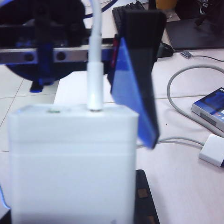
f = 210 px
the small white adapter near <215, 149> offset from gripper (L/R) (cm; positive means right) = 22.5
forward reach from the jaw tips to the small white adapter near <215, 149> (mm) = 246
